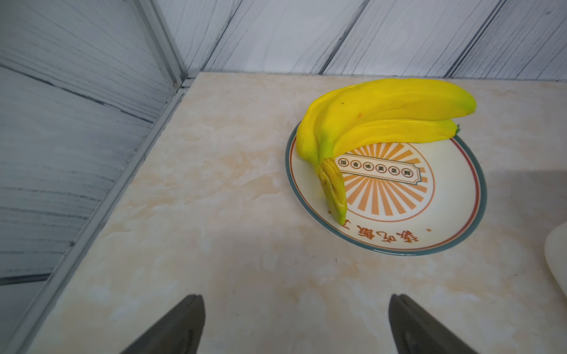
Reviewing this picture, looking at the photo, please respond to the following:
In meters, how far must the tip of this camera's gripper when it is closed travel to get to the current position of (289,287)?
0.073

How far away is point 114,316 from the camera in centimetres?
15.4

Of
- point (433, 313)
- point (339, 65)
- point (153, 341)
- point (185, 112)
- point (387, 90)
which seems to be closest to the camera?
point (153, 341)

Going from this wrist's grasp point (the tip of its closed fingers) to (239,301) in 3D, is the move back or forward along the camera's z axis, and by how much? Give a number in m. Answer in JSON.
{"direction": "forward", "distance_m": 0.062}

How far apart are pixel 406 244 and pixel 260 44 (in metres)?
0.360

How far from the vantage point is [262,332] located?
0.481ft

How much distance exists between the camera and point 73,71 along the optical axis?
242 millimetres

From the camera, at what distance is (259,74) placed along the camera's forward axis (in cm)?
33.8

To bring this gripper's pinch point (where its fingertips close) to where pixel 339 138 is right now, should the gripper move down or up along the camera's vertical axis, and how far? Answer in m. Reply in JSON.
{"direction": "up", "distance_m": 0.092}

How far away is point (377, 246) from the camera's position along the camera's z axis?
15.8cm

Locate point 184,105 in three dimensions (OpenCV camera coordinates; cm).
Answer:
(-15.7, -11.0, 30.0)

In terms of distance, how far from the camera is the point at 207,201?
207 mm

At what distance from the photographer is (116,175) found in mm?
295

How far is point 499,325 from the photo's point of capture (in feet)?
0.477

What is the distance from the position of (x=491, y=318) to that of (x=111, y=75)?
0.490m

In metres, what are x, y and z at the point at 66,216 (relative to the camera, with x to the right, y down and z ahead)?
(-0.266, 0.037, 0.238)

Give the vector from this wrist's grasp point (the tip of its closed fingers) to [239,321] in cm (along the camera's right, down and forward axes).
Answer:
(-3.6, 4.8, 5.5)

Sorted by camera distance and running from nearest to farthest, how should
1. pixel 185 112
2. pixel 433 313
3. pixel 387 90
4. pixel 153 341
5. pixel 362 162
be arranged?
pixel 153 341 → pixel 433 313 → pixel 387 90 → pixel 362 162 → pixel 185 112

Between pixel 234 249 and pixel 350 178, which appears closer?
pixel 234 249

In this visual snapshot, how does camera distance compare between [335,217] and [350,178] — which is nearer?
[335,217]

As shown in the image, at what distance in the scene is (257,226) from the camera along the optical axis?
19.1 centimetres

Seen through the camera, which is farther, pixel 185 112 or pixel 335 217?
pixel 185 112

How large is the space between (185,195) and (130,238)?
0.059m

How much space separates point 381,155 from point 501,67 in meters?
0.339

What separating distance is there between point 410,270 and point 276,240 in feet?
0.381

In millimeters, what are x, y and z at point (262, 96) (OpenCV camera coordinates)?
(-39, -125, 305)

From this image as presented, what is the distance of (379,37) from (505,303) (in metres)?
0.359
